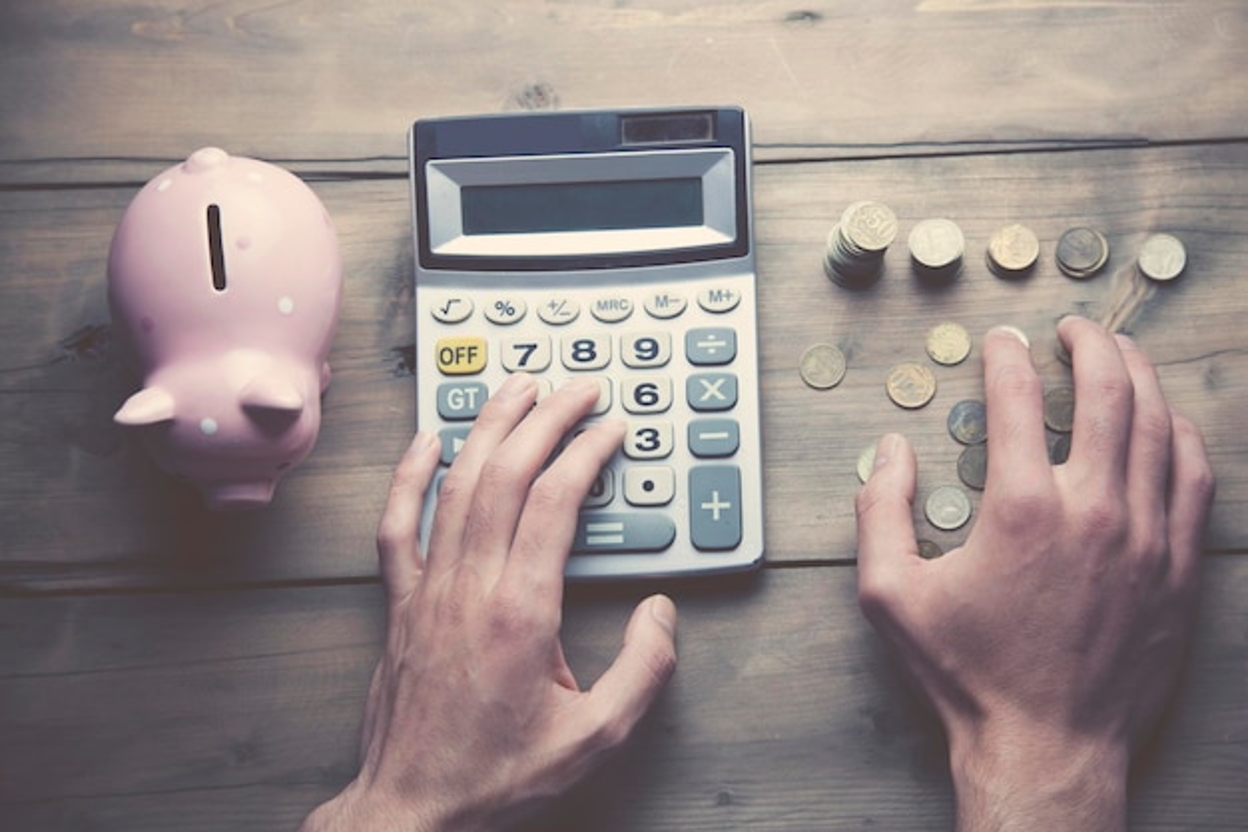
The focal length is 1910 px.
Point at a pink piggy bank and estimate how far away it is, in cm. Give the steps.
Location: (228, 320)
Opposite edges: (216, 148), (232, 507)
Span in pixels = √((232 − 216)² + (507 − 148)²) = 359 px
Actual span ≈ 14.0 cm
Distance = focal length × actual span / span in pixels = 1910 × 14.0 / 359 = 74.5 cm
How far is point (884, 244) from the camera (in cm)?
82.5
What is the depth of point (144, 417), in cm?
72.7
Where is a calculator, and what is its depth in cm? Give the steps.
Location: (605, 312)
Opposite edges: (517, 116), (716, 571)
Span in pixels = √((716 − 517)² + (571 − 116)²) = 497 px
Actual span ≈ 21.4 cm
Distance = focal length × actual span / span in pixels = 1910 × 21.4 / 497 = 82.2 cm
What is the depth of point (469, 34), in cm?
86.9
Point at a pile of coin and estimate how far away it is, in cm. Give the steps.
Location: (860, 244)
Opposite edges: (840, 284), (880, 204)
Span in pixels = √((880 − 840)² + (284 − 204)²) = 89 px
Actual span ≈ 3.9 cm
Distance = focal length × actual span / span in pixels = 1910 × 3.9 / 89 = 83.7 cm
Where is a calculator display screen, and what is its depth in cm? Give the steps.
Location: (583, 208)
Opposite edges: (423, 216), (742, 200)
Span in pixels = √((742 − 423)² + (216 − 200)²) = 319 px
Actual span ≈ 13.8 cm
Distance = focal length × actual span / span in pixels = 1910 × 13.8 / 319 = 82.6 cm
